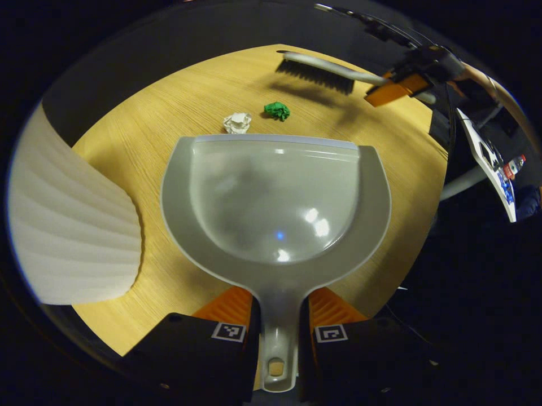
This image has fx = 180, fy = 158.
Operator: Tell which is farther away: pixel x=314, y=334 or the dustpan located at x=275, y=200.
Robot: The dustpan located at x=275, y=200.
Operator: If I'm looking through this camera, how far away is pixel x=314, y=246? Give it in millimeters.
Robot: Approx. 142 mm.
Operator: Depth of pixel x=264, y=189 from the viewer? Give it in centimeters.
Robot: Approx. 14.9 cm.
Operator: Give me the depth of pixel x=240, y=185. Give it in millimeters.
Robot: Approx. 149 mm.
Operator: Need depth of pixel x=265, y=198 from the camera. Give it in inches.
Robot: Approx. 5.9 in.
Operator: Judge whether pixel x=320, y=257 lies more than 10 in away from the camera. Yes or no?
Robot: No.
